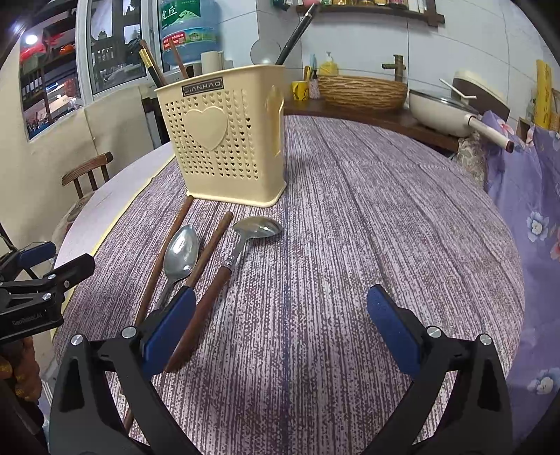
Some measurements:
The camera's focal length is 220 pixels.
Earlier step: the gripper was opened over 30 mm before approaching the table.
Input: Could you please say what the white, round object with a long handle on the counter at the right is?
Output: It is a cooking pan.
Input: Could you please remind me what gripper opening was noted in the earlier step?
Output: 30 mm
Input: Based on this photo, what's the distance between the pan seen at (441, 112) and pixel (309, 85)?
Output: 0.689 metres
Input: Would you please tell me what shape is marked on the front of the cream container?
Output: A heart
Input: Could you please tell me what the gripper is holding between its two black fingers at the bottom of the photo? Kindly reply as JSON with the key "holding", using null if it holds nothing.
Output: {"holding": null}
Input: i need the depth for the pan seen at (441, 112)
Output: 0.463 metres
